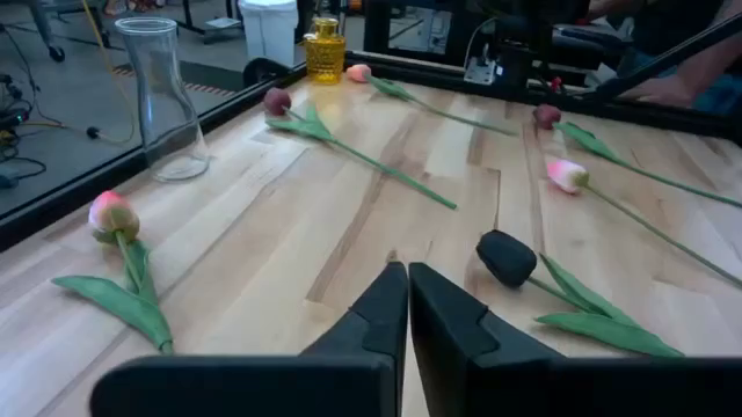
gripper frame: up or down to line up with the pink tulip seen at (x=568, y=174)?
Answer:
down
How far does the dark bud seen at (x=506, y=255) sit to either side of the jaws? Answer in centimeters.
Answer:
8.9 cm right
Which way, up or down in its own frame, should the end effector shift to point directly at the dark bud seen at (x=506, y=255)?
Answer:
down
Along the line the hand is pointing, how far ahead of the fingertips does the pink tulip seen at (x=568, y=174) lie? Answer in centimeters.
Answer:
about 30.5 cm
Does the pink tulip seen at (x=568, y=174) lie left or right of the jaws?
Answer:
right
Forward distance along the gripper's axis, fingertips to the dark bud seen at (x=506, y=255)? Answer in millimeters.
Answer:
about 159 mm
